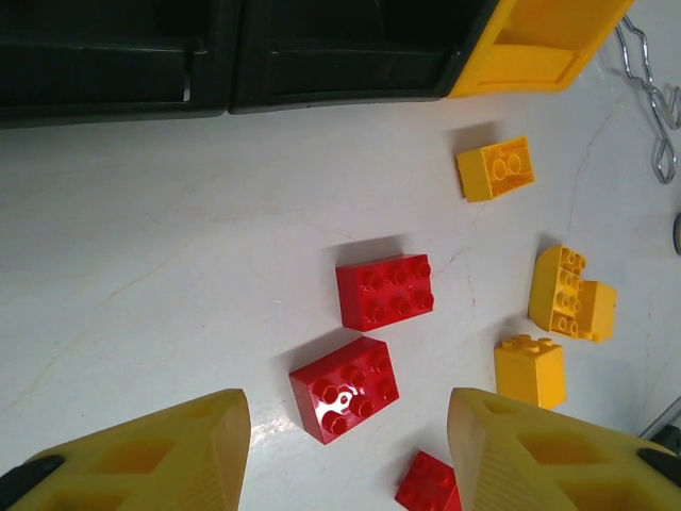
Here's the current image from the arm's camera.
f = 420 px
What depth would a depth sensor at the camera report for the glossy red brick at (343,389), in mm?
197
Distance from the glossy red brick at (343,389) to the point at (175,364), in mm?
76
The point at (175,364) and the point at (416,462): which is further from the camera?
point at (416,462)
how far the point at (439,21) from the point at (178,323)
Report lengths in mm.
186
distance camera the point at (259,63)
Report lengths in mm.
146
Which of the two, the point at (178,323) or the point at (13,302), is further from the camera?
point at (178,323)
